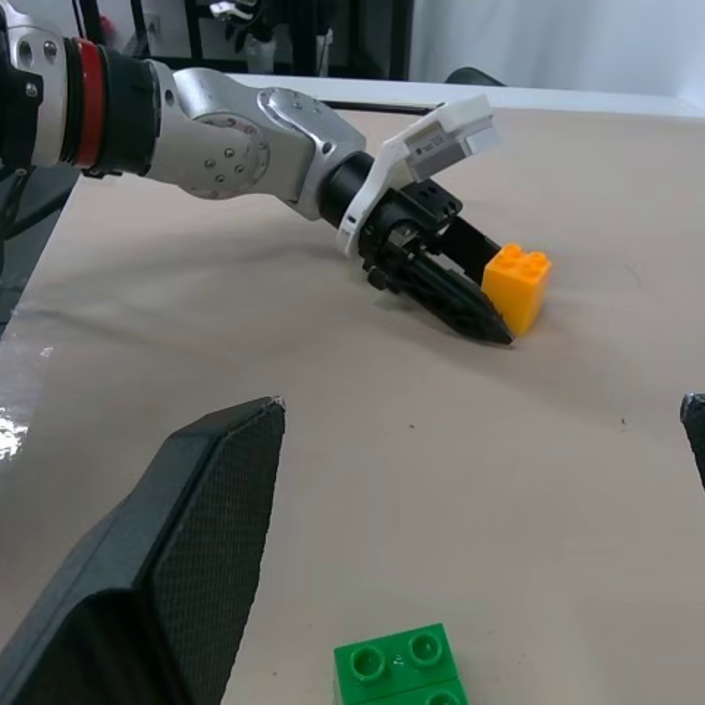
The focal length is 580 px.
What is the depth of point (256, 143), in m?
0.323
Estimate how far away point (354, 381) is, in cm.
30.1
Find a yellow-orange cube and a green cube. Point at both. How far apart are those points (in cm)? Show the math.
Yellow-orange cube: at (516, 272), depth ≈ 34.1 cm
Green cube: at (409, 664), depth ≈ 16.5 cm
Difference in the image plane ≈ 14.8 cm
Depth difference = 34.1 − 16.5 = 17.6 cm
Distance = √(difference in the image plane² + depth difference²) = √(14.8² + 17.6²) = 23.0 cm
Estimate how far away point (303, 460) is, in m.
0.255
